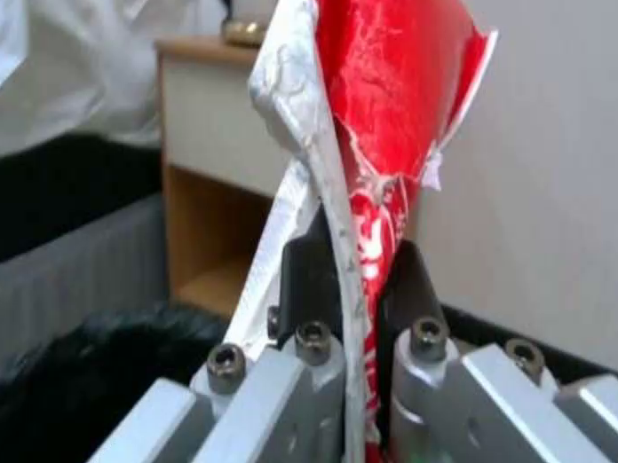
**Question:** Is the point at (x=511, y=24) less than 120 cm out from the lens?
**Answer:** Yep.

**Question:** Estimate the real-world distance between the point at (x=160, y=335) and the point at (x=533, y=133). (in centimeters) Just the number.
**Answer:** 73.6

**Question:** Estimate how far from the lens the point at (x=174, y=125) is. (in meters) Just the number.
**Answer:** 0.770

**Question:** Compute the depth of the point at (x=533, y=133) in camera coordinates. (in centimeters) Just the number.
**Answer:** 77.8

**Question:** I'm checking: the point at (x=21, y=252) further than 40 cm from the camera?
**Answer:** Yep.

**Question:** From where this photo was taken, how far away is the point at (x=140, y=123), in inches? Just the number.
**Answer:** 32.8

